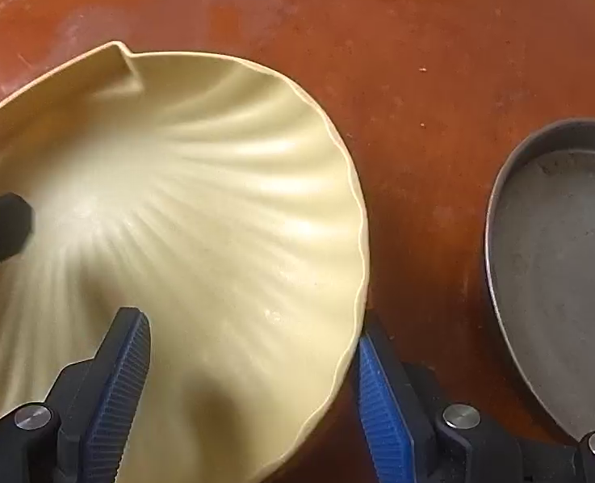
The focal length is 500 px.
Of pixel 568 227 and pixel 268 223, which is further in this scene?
pixel 568 227

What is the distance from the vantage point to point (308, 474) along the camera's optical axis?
0.142 metres

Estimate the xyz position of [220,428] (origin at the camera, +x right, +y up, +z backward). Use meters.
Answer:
(-0.017, -0.045, -0.113)

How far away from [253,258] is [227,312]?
1.6cm

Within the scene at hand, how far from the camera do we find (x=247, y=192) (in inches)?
5.60

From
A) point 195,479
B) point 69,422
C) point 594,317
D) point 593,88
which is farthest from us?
point 593,88

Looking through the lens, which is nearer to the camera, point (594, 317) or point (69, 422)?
point (69, 422)

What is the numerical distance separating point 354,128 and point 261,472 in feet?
0.459

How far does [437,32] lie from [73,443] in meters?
0.233

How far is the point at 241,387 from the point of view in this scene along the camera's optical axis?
118 millimetres

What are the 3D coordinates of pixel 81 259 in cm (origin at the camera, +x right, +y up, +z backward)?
(-6.6, -0.7, -14.3)

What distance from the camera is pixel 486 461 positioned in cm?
6.8

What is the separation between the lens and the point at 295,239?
5.20 inches

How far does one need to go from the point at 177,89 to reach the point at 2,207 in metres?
0.065

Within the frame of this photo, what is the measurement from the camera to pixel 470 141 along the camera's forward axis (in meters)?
0.198

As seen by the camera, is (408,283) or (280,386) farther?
(408,283)

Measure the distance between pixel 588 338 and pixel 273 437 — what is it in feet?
0.408

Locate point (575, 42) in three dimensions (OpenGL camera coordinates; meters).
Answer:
(0.157, 0.105, -0.231)

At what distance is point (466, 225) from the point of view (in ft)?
0.592

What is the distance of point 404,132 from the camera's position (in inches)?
7.82

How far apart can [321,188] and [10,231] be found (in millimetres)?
89

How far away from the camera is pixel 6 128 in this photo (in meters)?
0.144

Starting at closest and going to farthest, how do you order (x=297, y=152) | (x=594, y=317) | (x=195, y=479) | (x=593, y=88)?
(x=195, y=479), (x=297, y=152), (x=594, y=317), (x=593, y=88)
